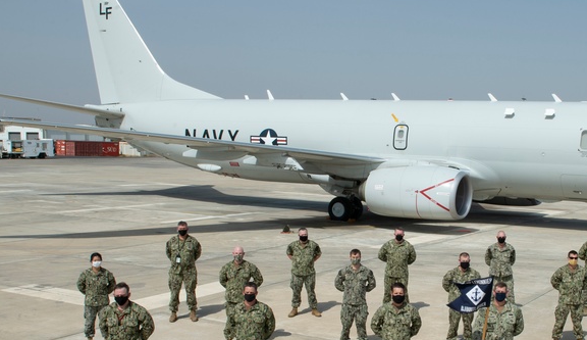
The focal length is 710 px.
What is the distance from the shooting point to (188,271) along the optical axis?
12.3m

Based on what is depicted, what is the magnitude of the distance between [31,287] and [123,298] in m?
7.14

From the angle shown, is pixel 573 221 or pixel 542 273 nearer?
pixel 542 273

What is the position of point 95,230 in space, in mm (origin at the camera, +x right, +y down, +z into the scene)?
(-6036, 1862, 22777)

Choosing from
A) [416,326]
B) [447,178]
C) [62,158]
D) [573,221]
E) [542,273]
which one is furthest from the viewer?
[62,158]

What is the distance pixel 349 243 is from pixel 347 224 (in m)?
4.44

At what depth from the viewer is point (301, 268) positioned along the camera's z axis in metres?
12.1

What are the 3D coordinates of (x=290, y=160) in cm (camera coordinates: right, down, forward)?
(-6, -30, 2402)

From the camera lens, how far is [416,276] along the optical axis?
50.0ft

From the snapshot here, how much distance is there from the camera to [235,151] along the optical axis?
24399 millimetres

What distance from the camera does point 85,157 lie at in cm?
8041

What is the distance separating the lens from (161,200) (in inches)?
1271

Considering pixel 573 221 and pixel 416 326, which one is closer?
pixel 416 326

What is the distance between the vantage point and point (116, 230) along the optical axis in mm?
22813

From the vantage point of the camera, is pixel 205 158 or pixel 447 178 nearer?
pixel 447 178

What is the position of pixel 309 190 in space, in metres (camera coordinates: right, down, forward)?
(0.87, 1.09, 38.15)

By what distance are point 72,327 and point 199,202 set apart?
1979 cm

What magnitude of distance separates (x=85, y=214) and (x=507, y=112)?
15.3 metres

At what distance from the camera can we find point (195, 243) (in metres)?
12.6

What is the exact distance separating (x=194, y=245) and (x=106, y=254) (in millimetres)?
6544

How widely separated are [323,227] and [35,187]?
1999 centimetres

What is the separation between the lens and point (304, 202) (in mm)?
31288

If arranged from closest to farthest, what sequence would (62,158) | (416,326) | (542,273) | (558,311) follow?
(416,326), (558,311), (542,273), (62,158)
